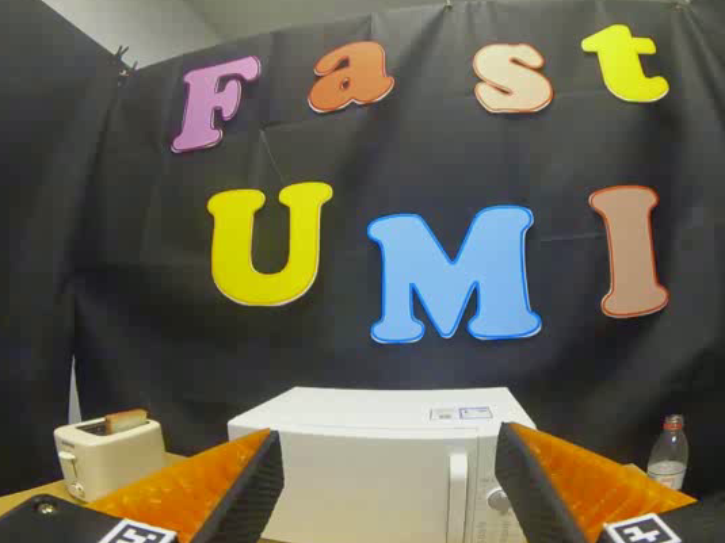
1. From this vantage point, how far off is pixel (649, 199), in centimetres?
Approximately 76.9 cm.
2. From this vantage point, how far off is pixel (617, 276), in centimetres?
Approximately 76.7 cm.
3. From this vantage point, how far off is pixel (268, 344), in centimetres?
Approximately 94.4 cm.
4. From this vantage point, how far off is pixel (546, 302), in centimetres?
Approximately 80.4 cm.
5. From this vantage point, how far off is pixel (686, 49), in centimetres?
Approximately 77.0 cm.
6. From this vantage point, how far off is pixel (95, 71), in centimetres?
Approximately 112.0 cm.
